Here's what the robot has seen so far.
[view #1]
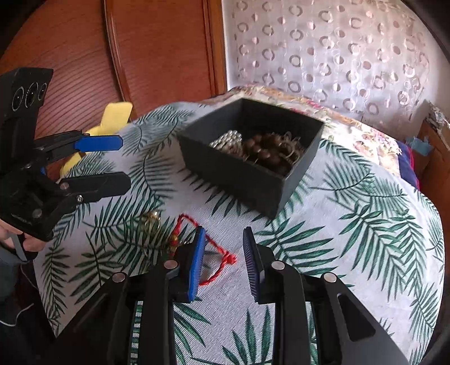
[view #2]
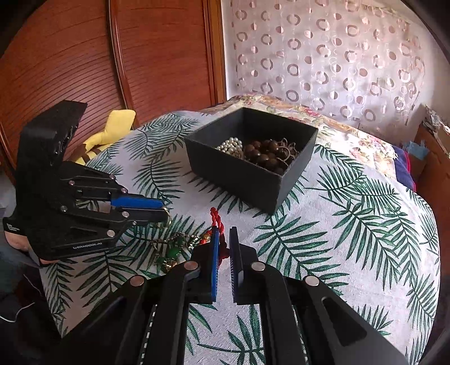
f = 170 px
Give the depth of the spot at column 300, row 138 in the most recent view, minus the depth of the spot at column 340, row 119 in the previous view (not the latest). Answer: -691 millimetres
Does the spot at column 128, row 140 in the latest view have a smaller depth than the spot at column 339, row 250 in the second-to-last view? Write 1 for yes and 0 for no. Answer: 0
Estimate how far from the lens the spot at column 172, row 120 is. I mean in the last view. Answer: 397 millimetres
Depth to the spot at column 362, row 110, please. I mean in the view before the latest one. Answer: 1253 millimetres
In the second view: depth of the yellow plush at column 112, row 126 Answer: 508 millimetres
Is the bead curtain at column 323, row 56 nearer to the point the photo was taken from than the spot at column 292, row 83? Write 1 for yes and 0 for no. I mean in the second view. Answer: 1
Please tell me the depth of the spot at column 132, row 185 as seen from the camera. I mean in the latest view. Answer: 232 millimetres
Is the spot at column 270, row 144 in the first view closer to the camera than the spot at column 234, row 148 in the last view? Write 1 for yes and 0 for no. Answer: 1
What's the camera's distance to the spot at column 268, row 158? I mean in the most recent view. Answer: 187 millimetres
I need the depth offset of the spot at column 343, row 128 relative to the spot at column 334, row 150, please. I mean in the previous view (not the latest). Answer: 610 millimetres
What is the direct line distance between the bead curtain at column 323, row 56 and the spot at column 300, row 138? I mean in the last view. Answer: 1845 millimetres
